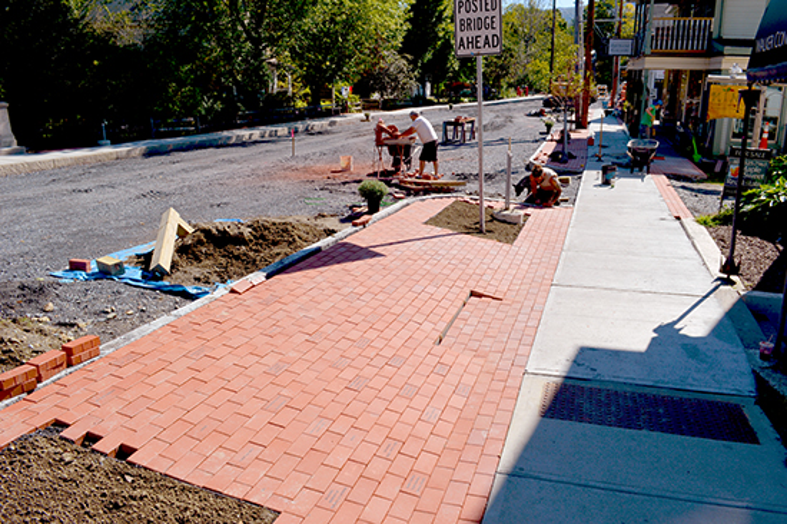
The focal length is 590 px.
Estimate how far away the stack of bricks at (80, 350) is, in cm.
524.2
